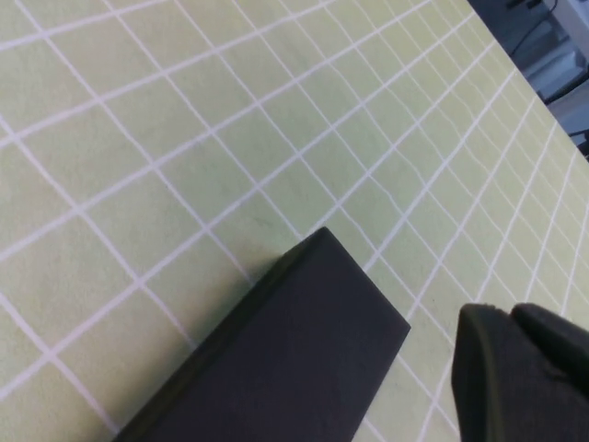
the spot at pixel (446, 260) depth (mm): 380
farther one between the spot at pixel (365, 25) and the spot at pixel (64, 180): spot at pixel (365, 25)
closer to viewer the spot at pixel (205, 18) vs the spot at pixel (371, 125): spot at pixel (205, 18)
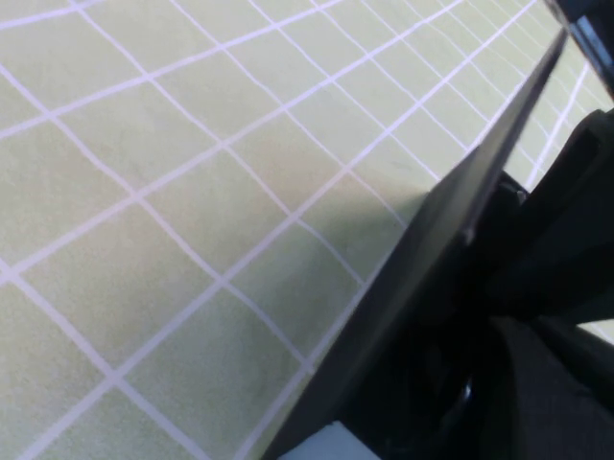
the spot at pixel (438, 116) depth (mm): 326
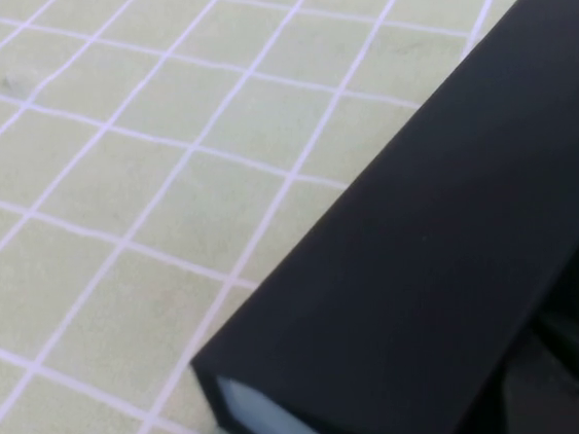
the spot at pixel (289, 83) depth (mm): 245
